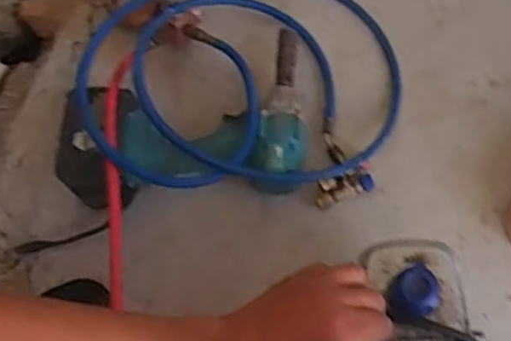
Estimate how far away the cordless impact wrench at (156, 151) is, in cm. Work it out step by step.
Edges: (54, 157), (307, 130)
True size across the line of sight ≈ 29.0 cm
Size in the image = sqrt((307 - 54)^2 + (157 - 130)^2) = 254 px
Focal length ≈ 680 px
Depth = focal length * true size / size in the image = 680 * 29.0 / 254 = 77.6 cm
